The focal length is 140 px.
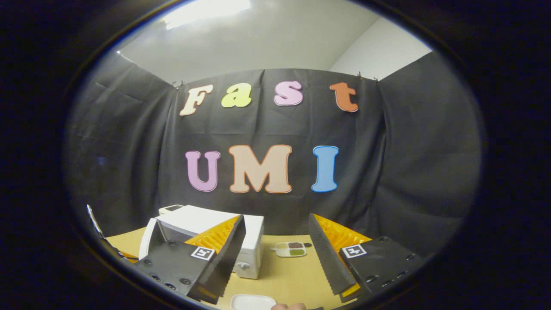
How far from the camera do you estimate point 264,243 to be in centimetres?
66.9

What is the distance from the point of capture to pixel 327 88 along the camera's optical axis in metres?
0.807

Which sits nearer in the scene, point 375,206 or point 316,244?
point 316,244

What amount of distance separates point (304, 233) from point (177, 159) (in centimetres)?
103.4

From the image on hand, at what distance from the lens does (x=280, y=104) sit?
0.827m

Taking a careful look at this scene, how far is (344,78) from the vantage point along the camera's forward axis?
0.778 meters

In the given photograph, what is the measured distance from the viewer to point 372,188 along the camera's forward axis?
0.762m

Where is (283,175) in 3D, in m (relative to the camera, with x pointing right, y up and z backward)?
(0.040, -0.116, -0.818)

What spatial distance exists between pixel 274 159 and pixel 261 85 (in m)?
0.574

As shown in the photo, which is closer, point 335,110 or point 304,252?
point 304,252

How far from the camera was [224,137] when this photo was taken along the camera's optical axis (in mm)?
779

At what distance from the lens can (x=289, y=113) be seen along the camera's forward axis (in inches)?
32.72

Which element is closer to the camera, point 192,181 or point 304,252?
point 304,252

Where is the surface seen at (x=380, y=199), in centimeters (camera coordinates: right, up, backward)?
(71.2, -32.1, -70.9)

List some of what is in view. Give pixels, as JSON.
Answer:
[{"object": "plate", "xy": [253, 302]}]

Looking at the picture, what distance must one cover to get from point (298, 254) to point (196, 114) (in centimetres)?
114.5

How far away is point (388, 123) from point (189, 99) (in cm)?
142.9

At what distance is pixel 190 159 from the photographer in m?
0.749
